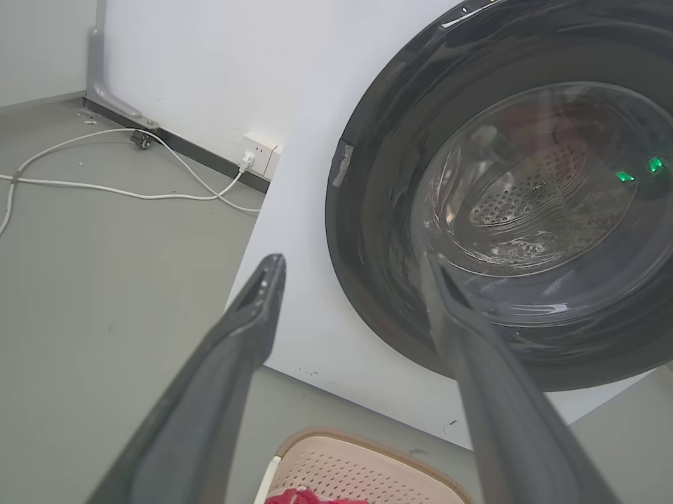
In the actual world, the basket located at <342, 465> is how far from the wall socket located at <259, 152>? Round it. -> roughly 89 cm
In the actual world, the point at <197, 79> is how far from the point at <101, 120>? Round it. -> roughly 36 cm
In the actual world, the point at <375, 404> is how far from the point at <191, 180>? Round it. -> roughly 83 cm
In the actual world, the point at <148, 268> is how far from the point at <15, 292>? Round it. -> roughly 22 cm
what depth is the wall socket located at <259, 152> at
Round it. -> roughly 108 cm
